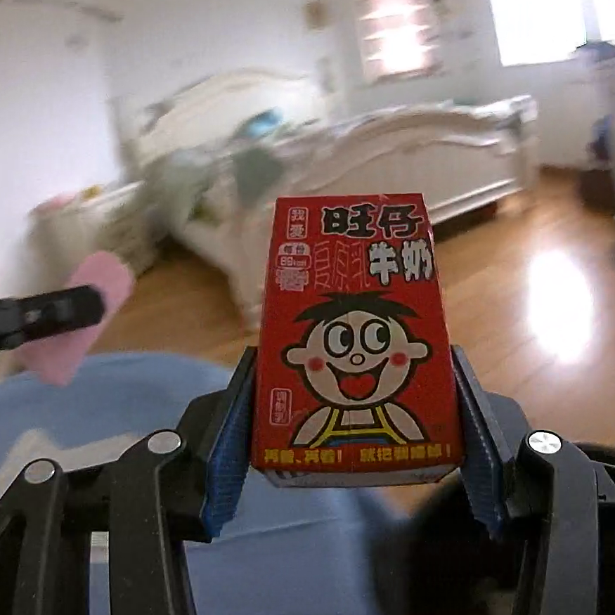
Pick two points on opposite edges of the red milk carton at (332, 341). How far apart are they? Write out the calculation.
True span ≈ 4.7 cm
Edges: (259, 343), (448, 338)
Span in the image = √((448 - 259)² + (343 - 338)²) = 189 px
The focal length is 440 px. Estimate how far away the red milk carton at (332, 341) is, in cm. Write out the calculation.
Depth = focal length · true span / span in the image = 440 · 4.7 / 189 = 10.9 cm
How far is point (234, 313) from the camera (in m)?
1.915
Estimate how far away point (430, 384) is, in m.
0.097
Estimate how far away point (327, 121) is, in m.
3.934
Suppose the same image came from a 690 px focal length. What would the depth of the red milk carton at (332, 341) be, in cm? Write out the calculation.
Depth = focal length · true span / span in the image = 690 · 4.7 / 189 = 17.2 cm
